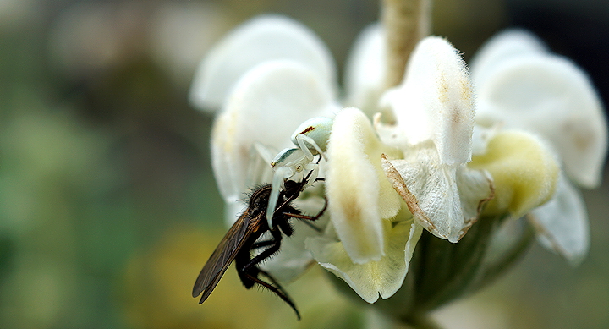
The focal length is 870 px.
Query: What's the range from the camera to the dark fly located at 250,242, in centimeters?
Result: Approx. 6.6 centimeters.
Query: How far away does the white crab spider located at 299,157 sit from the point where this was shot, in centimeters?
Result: Approx. 6.1 centimeters.
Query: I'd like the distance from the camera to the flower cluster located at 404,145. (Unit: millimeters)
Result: Approx. 61 millimeters.
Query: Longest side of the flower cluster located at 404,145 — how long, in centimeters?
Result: Approx. 3.1 centimeters.
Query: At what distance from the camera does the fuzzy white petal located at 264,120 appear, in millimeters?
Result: Approx. 67 millimeters.
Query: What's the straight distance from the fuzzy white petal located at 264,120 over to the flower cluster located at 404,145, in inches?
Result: Approx. 0.5 inches.
